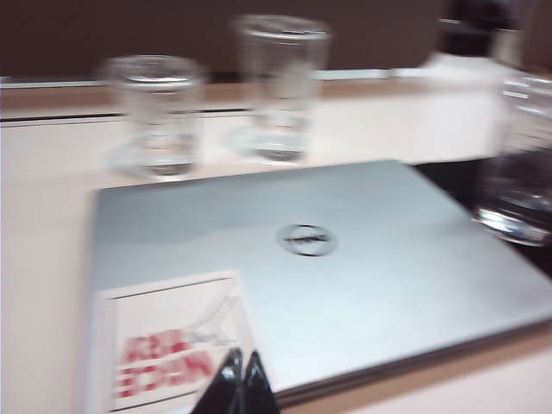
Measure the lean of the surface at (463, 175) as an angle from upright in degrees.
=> 89
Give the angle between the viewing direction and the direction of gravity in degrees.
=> 56
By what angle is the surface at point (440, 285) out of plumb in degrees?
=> 89
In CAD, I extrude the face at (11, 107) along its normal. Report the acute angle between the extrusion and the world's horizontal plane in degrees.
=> 90
